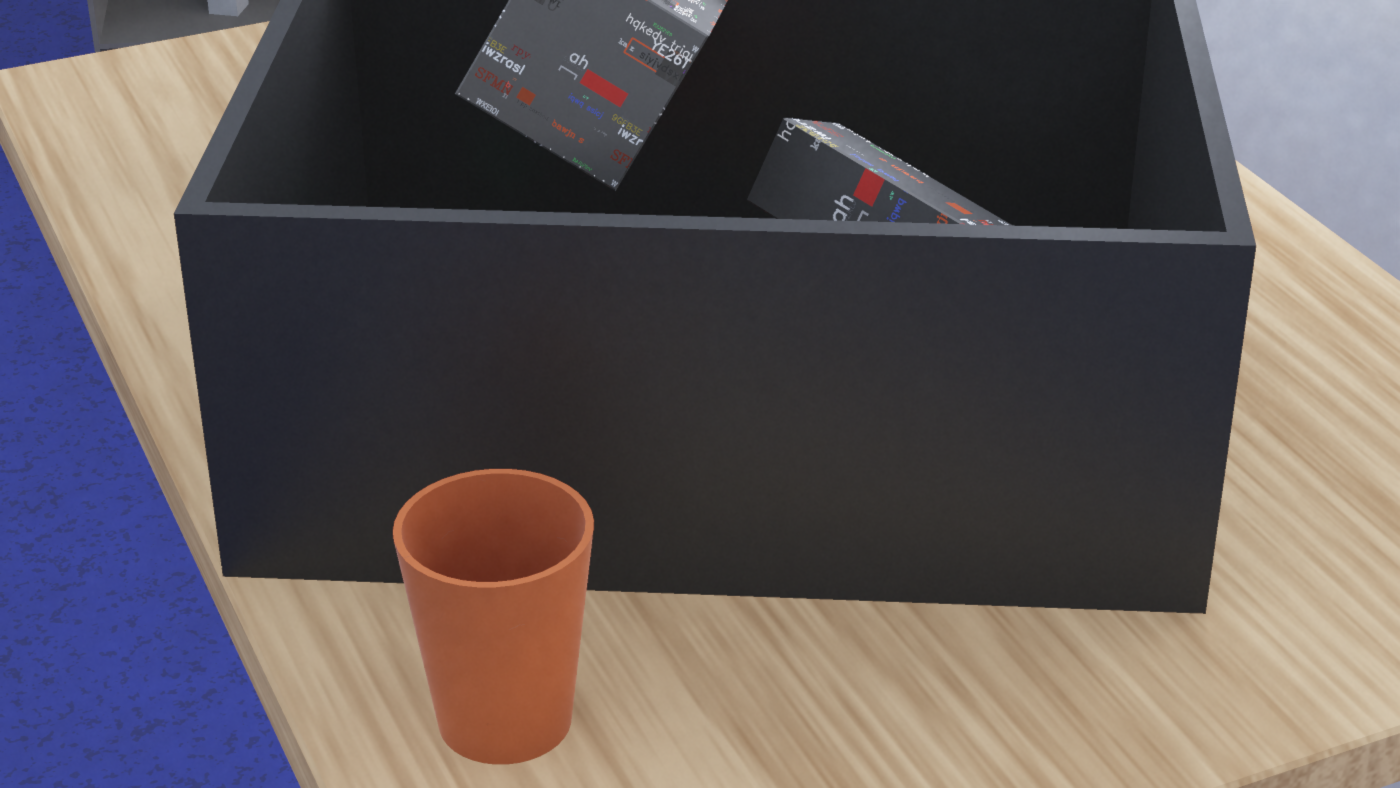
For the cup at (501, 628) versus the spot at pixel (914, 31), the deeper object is the spot at pixel (914, 31).
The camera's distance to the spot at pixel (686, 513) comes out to 98.6 centimeters.
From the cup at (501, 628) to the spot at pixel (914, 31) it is 43.3 centimeters.
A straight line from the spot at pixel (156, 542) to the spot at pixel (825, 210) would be 157.3 centimeters long.
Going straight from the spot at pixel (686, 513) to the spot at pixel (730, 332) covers 8.7 centimeters.
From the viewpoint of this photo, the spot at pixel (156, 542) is 247.4 centimeters away.
